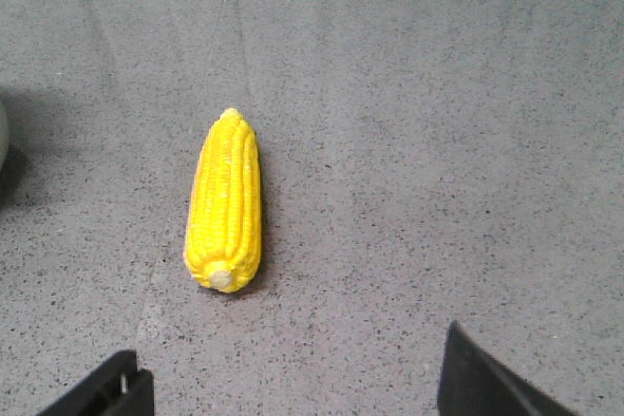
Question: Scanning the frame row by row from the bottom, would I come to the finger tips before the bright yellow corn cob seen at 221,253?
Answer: Yes.

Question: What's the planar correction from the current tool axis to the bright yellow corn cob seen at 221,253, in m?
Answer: Move 0.042 meters left and 0.046 meters down.

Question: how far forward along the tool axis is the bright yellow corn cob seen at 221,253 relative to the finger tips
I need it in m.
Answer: That'd be 0.192 meters.

